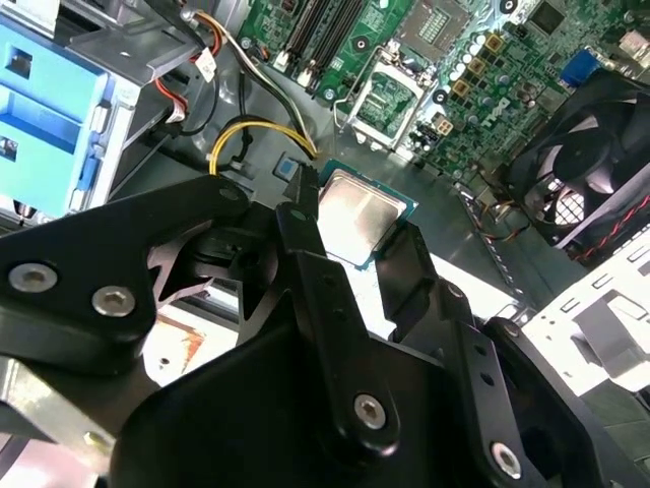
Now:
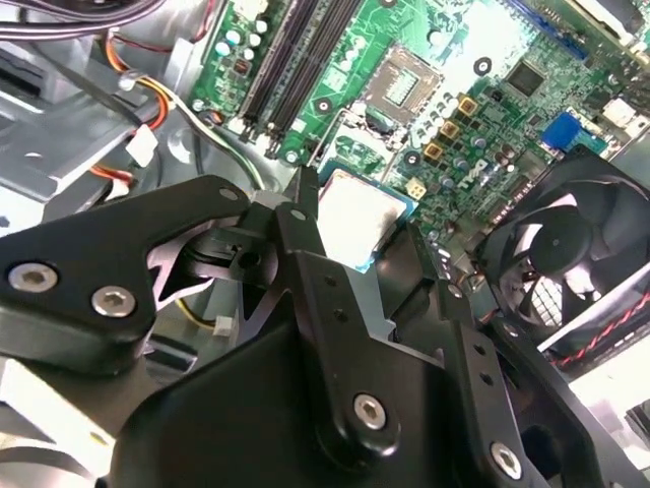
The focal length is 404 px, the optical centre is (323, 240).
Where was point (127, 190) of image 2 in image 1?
[183, 116]
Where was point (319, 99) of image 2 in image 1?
[357, 37]
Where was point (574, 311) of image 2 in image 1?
[594, 205]
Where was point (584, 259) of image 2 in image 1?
[604, 163]
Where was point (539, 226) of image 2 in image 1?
[561, 146]
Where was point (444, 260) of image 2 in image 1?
[467, 200]
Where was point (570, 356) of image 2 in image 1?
[592, 247]
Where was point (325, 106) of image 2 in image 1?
[362, 44]
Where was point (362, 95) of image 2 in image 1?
[397, 33]
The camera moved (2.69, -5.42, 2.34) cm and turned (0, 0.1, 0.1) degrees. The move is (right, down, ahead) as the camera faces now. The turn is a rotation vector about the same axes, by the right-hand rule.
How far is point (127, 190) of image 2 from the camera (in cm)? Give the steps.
Match in image 1: (183, 116)
Lens distortion: small
Corrected for the turn = (183, 116) rotated by (0, -0.1, -0.1) degrees = (182, 116)
Disparity in y = 116 − 190 = -74 px
Pixels from centre = 116 − 240 = -124 px
Depth = (focal length × move down − pixels from centre × move ahead) / disparity = (404 × (-5.42) − (-124) × 2.34) / (-74) = (-2189.68 − (-290.16)) / (-74) = -1899.52 / (-74) = 25.7 cm
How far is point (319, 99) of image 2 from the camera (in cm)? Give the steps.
Match in image 1: (357, 37)
Lens distortion: small
Corrected for the turn = (357, 37) rotated by (0, -0.1, -0.1) degrees = (356, 37)
Disparity in y = 37 − 99 = -62 px
Pixels from centre = 37 − 240 = -203 px
Depth = (focal length × move down − pixels from centre × move ahead) / disparity = (404 × (-5.42) − (-203) × 2.34) / (-62) = (-2189.68 − (-475.02)) / (-62) = -1714.66 / (-62) = 27.7 cm
